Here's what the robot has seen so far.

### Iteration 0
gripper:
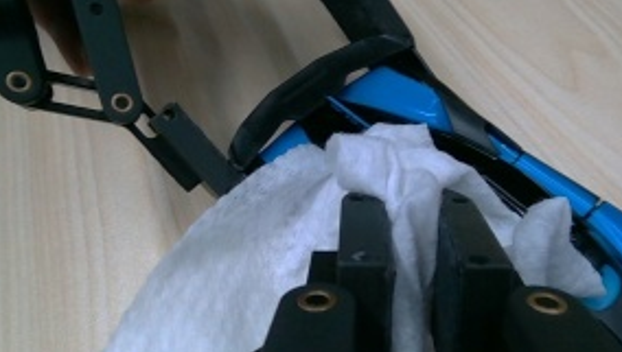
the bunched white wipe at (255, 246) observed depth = 4.0 in
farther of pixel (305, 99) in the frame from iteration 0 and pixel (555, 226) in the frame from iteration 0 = pixel (305, 99) in the frame from iteration 0

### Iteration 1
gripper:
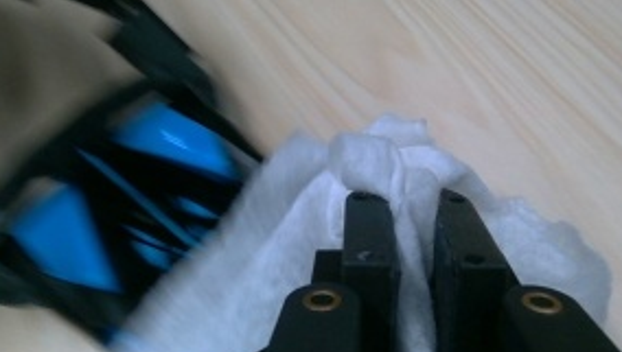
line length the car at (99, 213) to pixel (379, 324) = 3.4 in
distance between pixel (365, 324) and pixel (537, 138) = 4.5 in
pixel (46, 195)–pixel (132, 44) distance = 1.9 in
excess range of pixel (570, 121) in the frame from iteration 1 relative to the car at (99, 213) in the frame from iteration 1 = 1.1 in
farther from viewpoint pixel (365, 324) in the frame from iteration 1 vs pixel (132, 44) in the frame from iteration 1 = pixel (132, 44) in the frame from iteration 1

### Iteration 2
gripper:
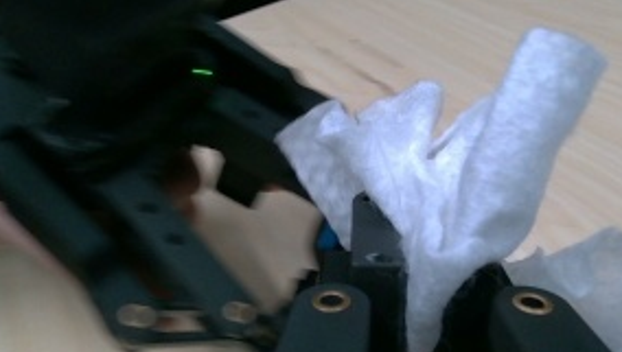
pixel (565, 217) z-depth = 7.8 in
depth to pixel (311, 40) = 14.5 in

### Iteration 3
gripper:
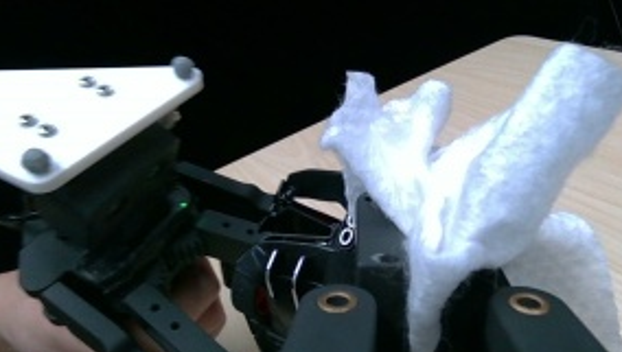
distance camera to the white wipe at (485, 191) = 2.9 in
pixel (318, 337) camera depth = 2.4 in
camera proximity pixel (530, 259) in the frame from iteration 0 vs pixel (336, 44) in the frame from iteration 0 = pixel (530, 259) in the frame from iteration 0
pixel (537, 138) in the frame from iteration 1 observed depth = 6.1 in
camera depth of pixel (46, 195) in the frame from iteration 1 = 5.1 in
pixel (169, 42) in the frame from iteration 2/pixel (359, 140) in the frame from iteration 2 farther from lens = pixel (169, 42) in the frame from iteration 2
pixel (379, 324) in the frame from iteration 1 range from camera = 2.8 in
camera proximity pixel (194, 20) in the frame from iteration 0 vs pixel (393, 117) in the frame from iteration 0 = pixel (393, 117) in the frame from iteration 0
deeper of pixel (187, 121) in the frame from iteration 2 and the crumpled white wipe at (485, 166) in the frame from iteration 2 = pixel (187, 121) in the frame from iteration 2
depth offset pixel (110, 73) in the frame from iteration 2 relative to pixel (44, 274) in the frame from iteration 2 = -4.1 in
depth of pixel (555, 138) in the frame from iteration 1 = 6.1 in
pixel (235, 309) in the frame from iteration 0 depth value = 3.8 in
